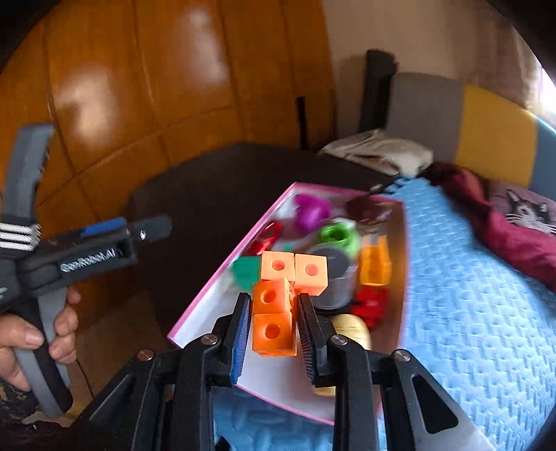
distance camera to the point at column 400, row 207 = 28 cm
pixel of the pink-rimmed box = column 215, row 278
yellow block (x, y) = column 374, row 265
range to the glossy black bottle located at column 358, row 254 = no glossy black bottle in view
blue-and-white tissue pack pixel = no blue-and-white tissue pack visible
